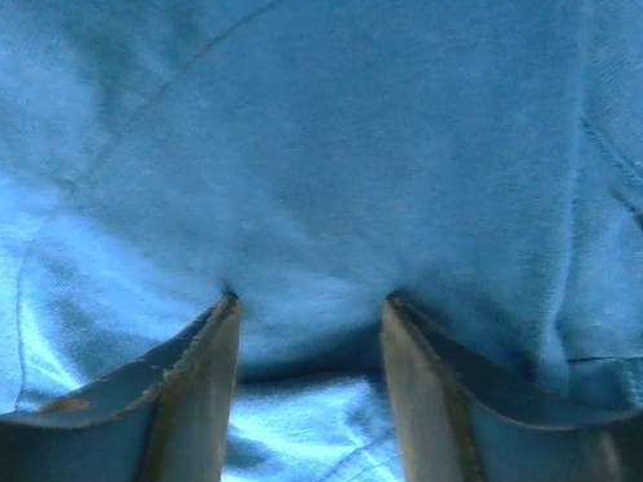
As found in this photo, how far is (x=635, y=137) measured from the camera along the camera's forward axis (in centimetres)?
10.2

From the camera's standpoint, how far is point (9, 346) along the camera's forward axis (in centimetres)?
16.3

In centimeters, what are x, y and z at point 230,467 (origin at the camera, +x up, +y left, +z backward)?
(-7.6, 3.1, -17.0)

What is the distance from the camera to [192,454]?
9.1cm

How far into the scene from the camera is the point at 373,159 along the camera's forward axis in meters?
0.112

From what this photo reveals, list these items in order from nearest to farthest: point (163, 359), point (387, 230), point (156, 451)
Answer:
point (156, 451), point (163, 359), point (387, 230)

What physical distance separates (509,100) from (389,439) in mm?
108

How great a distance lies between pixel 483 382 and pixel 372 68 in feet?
0.202

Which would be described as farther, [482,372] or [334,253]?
[334,253]

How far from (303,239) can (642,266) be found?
78 mm

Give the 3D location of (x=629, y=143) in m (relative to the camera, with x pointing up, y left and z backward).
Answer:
(0.020, -0.062, -0.103)

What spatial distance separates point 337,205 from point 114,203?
5.5 centimetres

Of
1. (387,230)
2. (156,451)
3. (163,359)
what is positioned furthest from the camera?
(387,230)

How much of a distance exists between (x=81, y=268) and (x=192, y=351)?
58 mm

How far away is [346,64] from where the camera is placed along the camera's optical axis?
100 millimetres

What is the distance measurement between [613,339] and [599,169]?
0.048 m

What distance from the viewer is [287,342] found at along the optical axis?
0.146 meters

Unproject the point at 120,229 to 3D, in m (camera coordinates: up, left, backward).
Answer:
(0.003, 0.051, -0.128)

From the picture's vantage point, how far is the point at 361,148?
11.0cm

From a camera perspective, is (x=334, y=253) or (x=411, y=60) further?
(x=334, y=253)

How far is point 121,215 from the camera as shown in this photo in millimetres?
126

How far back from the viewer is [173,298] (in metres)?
0.141
